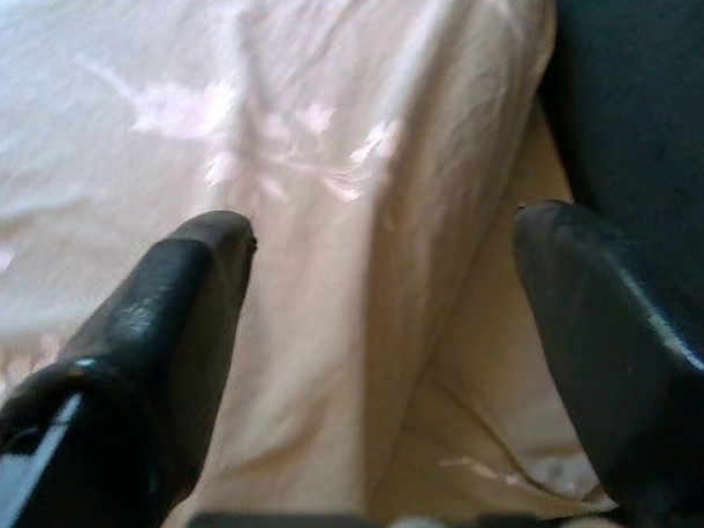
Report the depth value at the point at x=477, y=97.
Approx. 0.308 metres.

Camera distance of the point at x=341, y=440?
Approx. 0.180 metres.

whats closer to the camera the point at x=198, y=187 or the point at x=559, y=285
The point at x=559, y=285.

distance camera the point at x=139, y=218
Approx. 0.207 metres.

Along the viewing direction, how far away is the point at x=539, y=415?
Approx. 0.377 metres.

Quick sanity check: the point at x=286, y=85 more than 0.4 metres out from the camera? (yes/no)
No.

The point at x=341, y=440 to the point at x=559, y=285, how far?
Approx. 0.126 metres.

